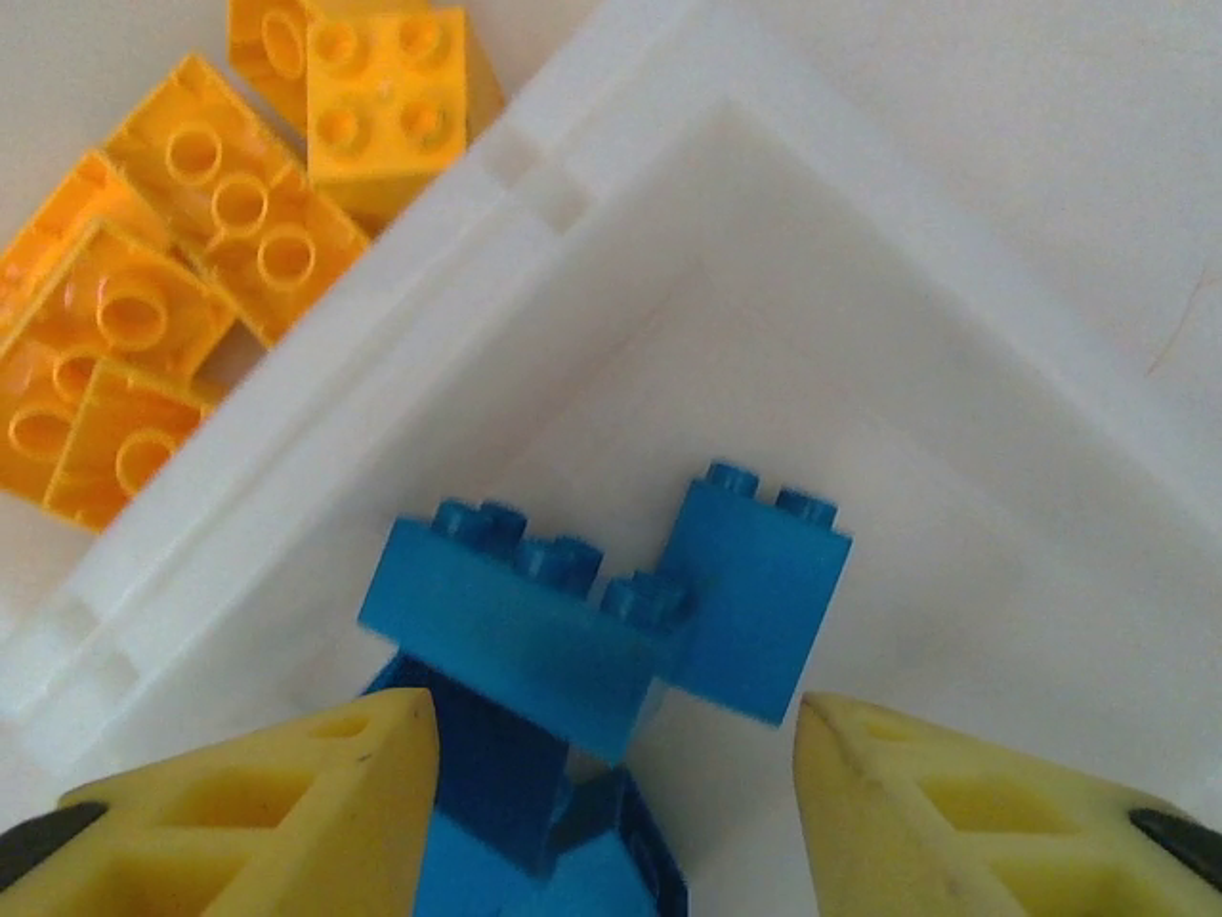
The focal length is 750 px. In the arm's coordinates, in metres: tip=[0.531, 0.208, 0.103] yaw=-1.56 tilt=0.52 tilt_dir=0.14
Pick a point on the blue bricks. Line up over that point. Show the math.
Blue bricks: pixel (526, 612)
Spot straight below the gripper: (626, 689)
Offset right in the picture ~ -0.016 m
Offset up in the picture ~ 0.011 m
Picture right, in the arm's axes = (cos(yaw), sin(yaw)) = (cos(-1.56), sin(-1.56)) = (0.011, -1.000)
Picture up, in the arm's axes = (-sin(yaw), cos(yaw)) = (1.000, 0.011)
Move = offset right * picture right + offset up * picture up = -0.016 * (0.011, -1.000) + 0.011 * (1.000, 0.011) = (0.011, 0.016) m
Goal = tip + move = (0.531, 0.208) + (0.011, 0.016) = (0.542, 0.224) m
Distance to move = sqrt(0.011**2 + 0.016**2) = 0.019 m
Lined up before moving (within 0.02 m)? 0.019 < 0.02, so yes
